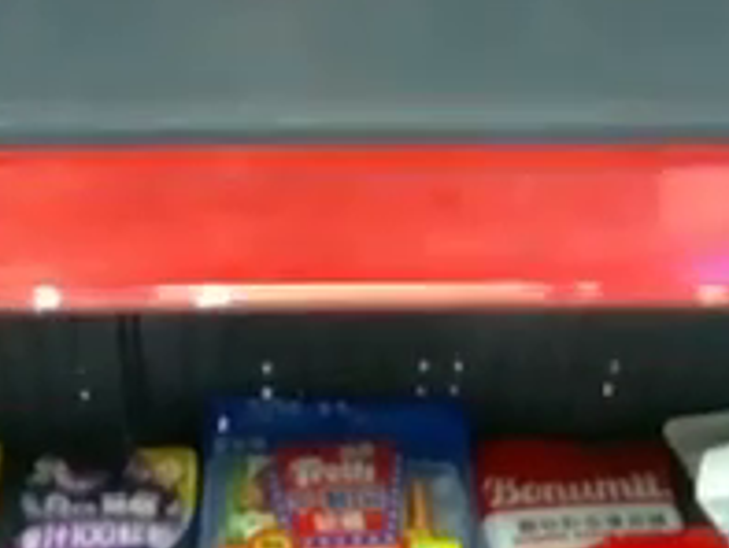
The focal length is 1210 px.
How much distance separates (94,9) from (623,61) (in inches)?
5.73

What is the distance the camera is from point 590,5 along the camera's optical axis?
35.9 cm

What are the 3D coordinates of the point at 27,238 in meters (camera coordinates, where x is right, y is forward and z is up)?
(-0.083, 0.296, 0.008)

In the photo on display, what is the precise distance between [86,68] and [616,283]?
14.6 cm

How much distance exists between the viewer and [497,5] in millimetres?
357

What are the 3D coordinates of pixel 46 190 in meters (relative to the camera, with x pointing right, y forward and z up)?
(-0.078, 0.295, 0.020)

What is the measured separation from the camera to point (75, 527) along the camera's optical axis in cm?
67.3

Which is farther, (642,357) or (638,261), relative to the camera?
(642,357)

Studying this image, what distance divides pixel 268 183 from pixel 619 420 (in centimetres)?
53.2

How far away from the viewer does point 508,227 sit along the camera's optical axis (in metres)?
0.306

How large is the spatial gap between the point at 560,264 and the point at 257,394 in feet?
1.503

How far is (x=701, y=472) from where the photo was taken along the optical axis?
675 mm

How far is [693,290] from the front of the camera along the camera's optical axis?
0.312 m

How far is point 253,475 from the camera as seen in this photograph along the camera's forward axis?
26.98 inches

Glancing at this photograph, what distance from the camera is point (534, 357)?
0.750 meters

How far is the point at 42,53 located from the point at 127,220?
6.1 cm

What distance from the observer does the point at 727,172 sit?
30.9 cm

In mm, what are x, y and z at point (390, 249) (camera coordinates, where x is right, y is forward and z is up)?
(6, 304, 5)

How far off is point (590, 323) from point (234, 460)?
228 millimetres
